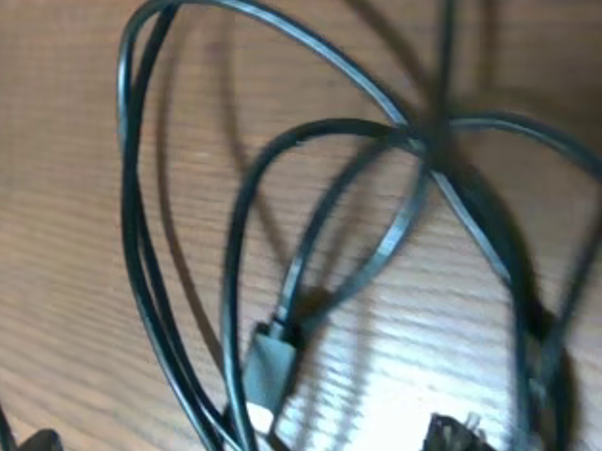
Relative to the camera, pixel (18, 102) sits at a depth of 0.250m.
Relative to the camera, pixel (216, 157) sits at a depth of 0.210m.
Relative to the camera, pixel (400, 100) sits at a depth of 0.184m.
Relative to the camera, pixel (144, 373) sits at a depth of 0.222m.
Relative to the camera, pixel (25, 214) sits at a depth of 0.248m.
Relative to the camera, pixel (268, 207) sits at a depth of 0.201m.
